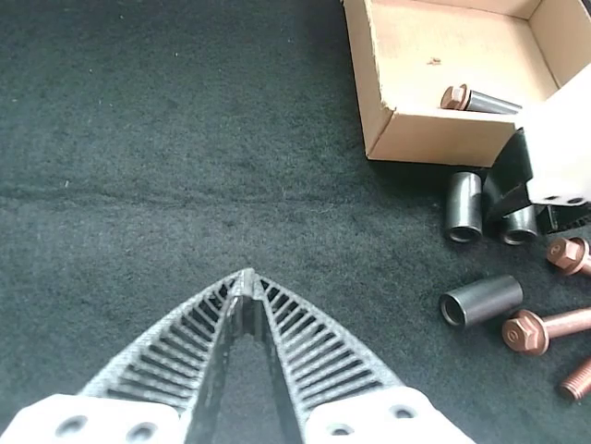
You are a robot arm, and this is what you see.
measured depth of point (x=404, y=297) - 8 in.
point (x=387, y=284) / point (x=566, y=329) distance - 4 in.
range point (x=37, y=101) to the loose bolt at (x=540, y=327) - 11 in.
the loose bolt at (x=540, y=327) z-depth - 8 in.
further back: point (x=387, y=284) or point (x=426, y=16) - Point (x=426, y=16).
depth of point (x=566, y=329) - 8 in.
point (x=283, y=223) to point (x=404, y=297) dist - 3 in.
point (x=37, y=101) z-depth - 8 in.
